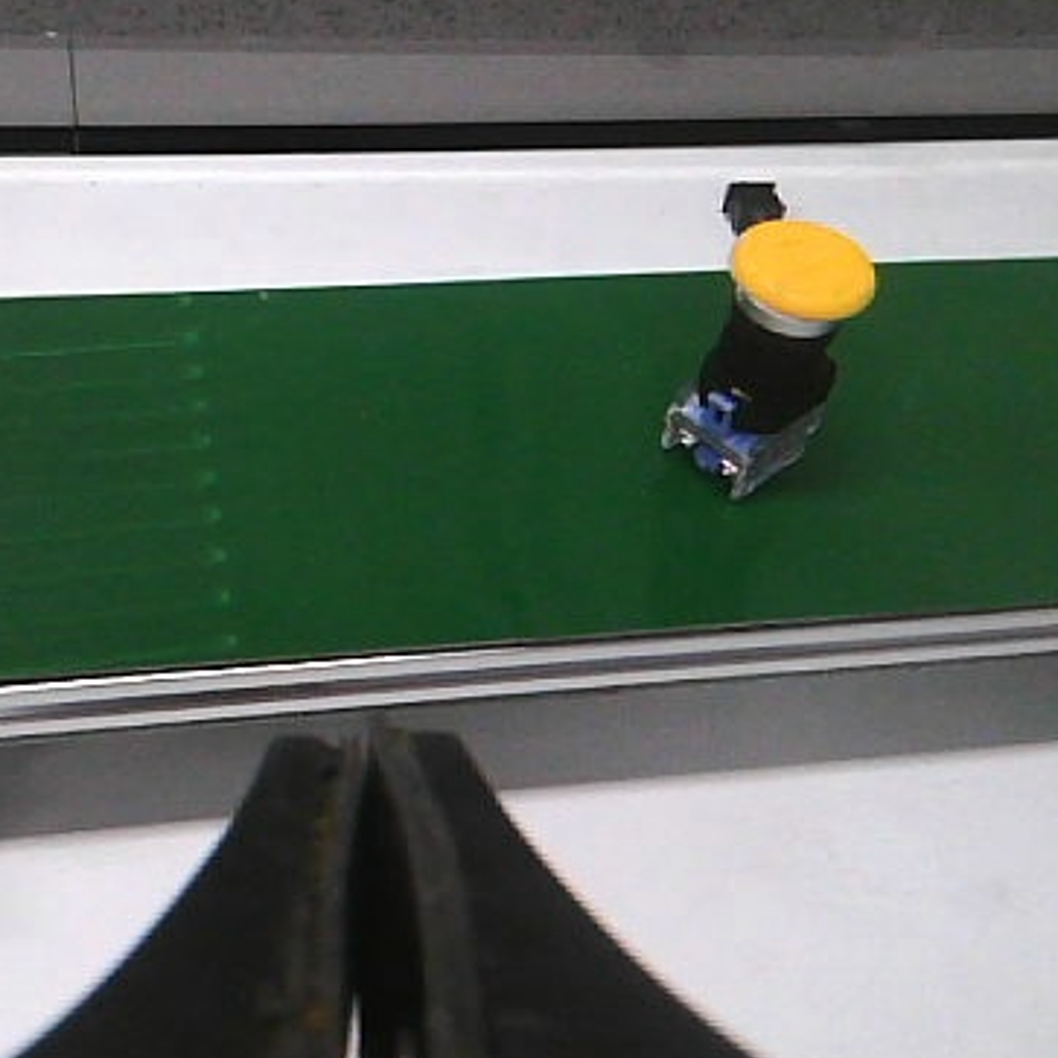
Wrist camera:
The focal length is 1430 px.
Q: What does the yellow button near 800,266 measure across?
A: 0.034 m.
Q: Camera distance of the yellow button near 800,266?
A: 0.361 m.
